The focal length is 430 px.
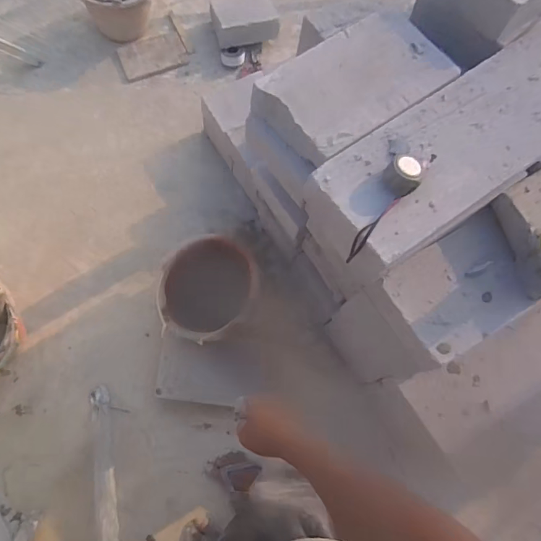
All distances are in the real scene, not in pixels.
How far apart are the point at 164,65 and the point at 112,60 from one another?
0.193 metres

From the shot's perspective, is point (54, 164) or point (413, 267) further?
point (54, 164)

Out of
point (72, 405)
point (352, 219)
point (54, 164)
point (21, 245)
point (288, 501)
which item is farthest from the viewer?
point (54, 164)

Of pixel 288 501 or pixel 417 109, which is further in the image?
pixel 417 109

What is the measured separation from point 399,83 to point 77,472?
1232 millimetres

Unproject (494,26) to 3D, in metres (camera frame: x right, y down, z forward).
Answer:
(0.403, -0.439, 0.830)

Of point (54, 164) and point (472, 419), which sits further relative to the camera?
point (54, 164)

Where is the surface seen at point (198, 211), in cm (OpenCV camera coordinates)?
(-23.9, -19.3, 139.5)

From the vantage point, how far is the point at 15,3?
5.501 ft

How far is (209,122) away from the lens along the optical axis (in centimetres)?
149.0

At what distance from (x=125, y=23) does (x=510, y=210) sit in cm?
140.7

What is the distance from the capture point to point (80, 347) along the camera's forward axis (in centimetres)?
123.4

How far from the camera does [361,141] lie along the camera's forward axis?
751 mm

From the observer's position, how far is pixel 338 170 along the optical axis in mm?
728

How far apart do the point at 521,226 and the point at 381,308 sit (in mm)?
291

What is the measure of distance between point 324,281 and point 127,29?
3.862ft

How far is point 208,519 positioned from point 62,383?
566 mm

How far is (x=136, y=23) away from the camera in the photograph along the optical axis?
5.070 ft

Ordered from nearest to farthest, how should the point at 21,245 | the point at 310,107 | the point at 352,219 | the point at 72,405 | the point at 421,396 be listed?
the point at 352,219, the point at 310,107, the point at 421,396, the point at 72,405, the point at 21,245

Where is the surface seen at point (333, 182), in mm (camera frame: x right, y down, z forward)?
(101, -144, 720)

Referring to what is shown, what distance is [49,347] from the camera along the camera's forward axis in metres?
1.221

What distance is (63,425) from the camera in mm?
1166

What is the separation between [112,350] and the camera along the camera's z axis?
1.242 meters
